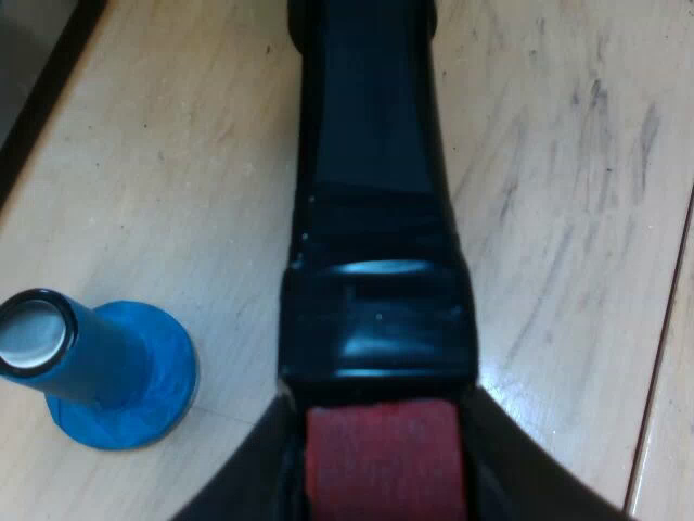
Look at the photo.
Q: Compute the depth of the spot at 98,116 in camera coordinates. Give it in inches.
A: 11 inches.
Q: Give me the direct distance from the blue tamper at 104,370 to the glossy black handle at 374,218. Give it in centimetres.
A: 12 centimetres.
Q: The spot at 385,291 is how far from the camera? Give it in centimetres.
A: 9 centimetres.
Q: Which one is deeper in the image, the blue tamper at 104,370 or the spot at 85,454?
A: The spot at 85,454.
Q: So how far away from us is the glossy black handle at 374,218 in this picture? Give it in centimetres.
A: 9 centimetres.
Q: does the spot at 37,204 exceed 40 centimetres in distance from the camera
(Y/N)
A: N.
